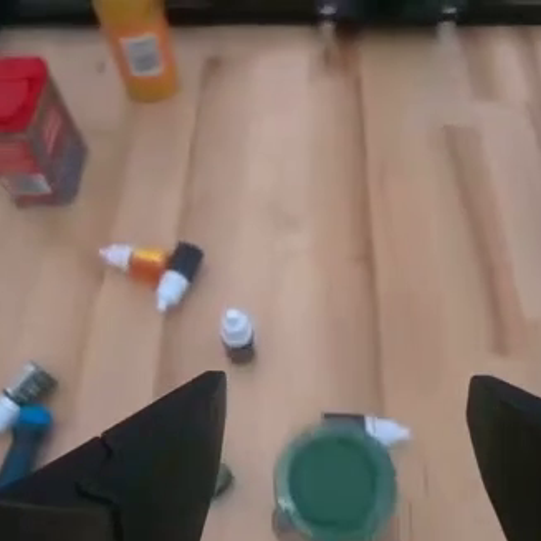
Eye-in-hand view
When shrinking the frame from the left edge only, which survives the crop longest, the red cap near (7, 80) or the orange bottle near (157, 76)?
the orange bottle
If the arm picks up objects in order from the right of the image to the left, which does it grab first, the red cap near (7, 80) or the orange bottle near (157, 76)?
the orange bottle
